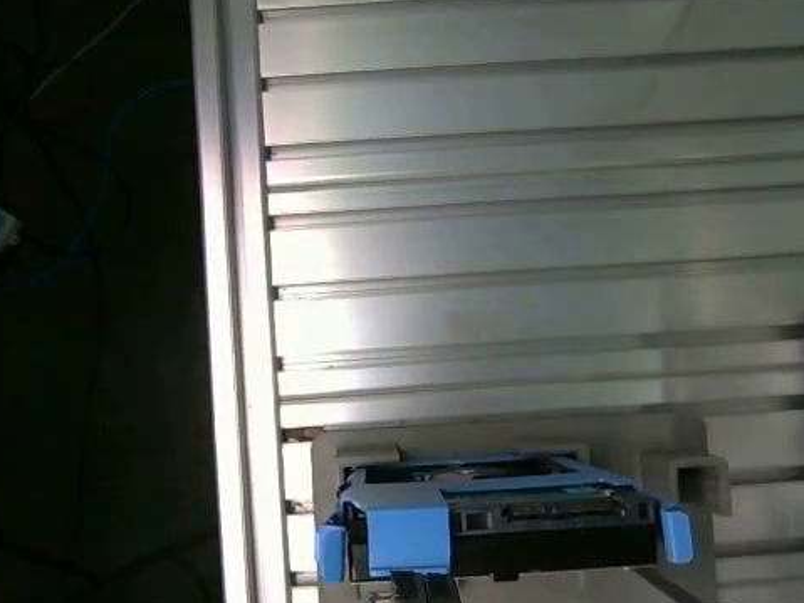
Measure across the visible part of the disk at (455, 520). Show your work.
True span ≈ 11.5 cm
Endpoints: (318, 528), (683, 507)
Apparent span = √((683 − 318)² + (528 − 507)²) = 366 px
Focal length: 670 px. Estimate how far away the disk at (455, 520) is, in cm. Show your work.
Depth = focal length × true span ÷ apparent span = 670 × 11.5 ÷ 366 = 21.1 cm
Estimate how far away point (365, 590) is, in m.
0.349
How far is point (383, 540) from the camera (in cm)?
21.1
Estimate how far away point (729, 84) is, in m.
0.375
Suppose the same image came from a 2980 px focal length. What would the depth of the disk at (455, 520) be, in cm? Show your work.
Depth = focal length × true span ÷ apparent span = 2980 × 11.5 ÷ 366 = 93.6 cm
